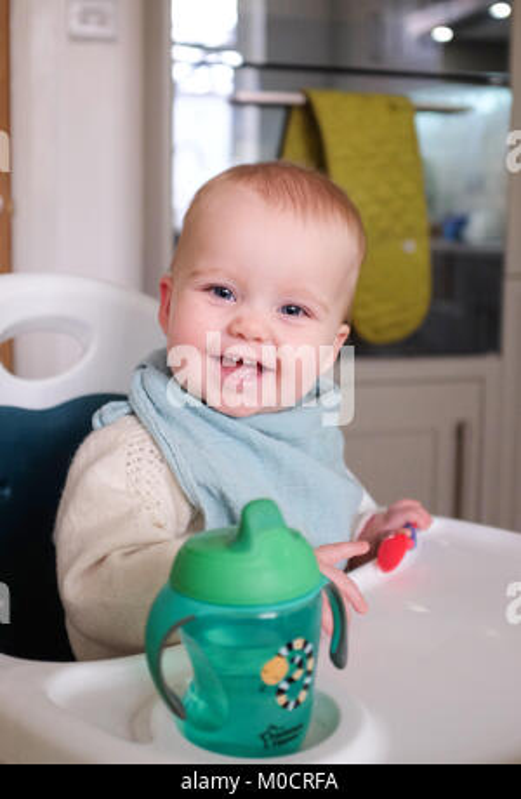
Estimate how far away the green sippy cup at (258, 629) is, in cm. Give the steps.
Endpoints: (250, 501), (250, 758)
Actual span: about 13.1 cm
Span in pixels = 758 - 501 = 257 px
Focal length: about 970 px
Depth = focal length * actual span / span in pixels = 970 * 13.1 / 257 = 49.4 cm
